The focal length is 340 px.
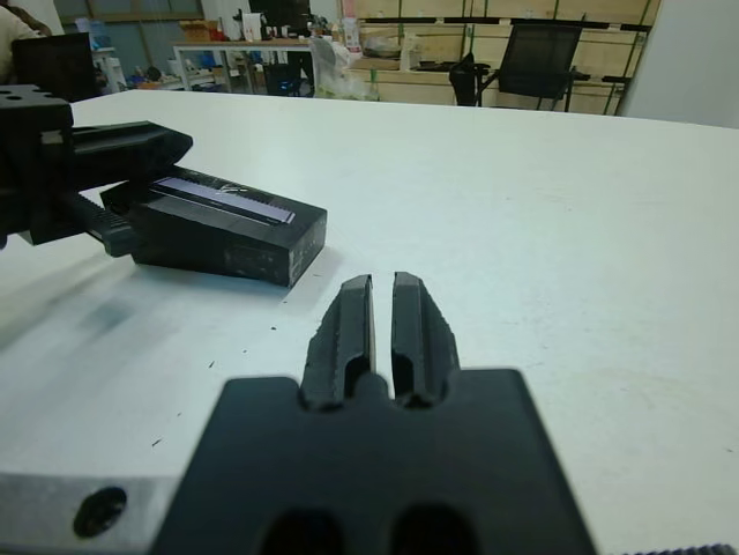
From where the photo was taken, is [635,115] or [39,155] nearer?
[39,155]

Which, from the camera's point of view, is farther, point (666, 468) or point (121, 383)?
point (121, 383)

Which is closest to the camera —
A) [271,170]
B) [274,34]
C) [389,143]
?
[271,170]

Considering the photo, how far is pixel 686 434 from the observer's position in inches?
5.04

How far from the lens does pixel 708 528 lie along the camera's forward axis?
0.335ft

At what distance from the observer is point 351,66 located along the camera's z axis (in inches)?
95.68

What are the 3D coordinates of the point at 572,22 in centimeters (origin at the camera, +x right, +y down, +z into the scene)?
(114.6, -164.8, 202.0)

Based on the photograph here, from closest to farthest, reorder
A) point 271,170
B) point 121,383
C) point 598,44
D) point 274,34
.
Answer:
point 121,383 → point 271,170 → point 598,44 → point 274,34

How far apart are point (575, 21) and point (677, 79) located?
678 mm

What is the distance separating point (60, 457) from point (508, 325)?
191mm

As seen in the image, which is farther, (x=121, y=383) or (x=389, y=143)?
(x=389, y=143)

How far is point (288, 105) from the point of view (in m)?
0.620

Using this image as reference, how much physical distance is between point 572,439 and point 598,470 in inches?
0.47

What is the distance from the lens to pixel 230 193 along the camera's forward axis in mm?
207

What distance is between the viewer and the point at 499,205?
288 mm

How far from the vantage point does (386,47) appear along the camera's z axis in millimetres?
2527

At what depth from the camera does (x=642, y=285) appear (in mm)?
202

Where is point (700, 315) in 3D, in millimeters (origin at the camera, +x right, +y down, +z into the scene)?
(171, 10, 181)

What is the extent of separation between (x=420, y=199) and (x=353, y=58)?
2.677m

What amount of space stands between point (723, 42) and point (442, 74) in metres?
1.557

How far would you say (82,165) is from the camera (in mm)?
168

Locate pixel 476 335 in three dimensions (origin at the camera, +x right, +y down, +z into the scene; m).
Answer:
(0.047, 0.019, 0.168)

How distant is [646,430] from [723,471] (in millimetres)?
26
